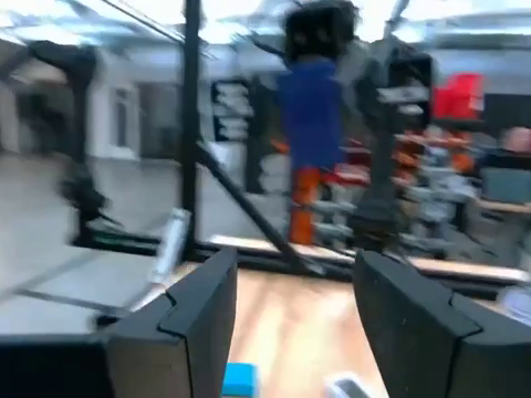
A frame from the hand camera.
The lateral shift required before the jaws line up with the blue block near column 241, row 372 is 3.0 cm to the left.
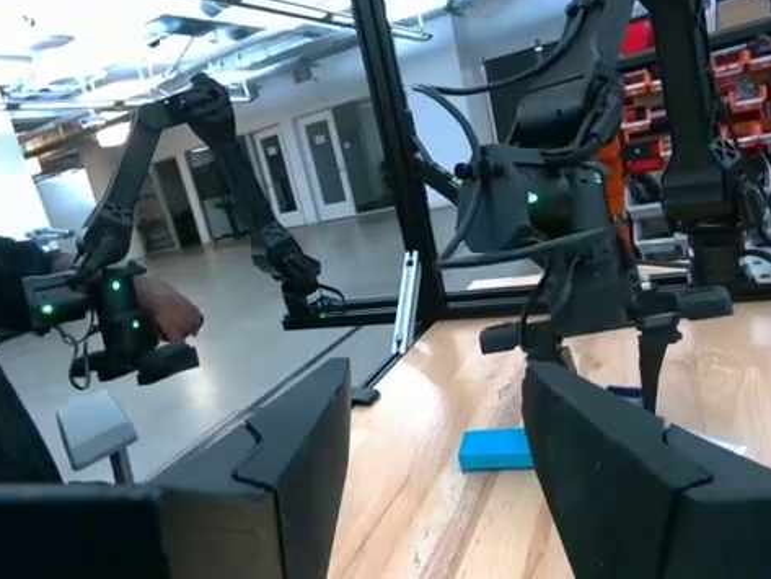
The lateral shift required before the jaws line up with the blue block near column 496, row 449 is 7.5 cm to the right.
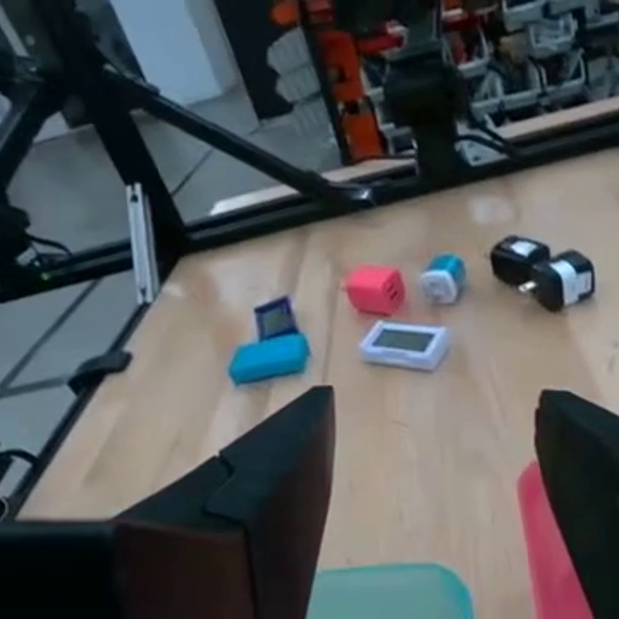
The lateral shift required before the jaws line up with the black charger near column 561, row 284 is 12.4 cm to the right.
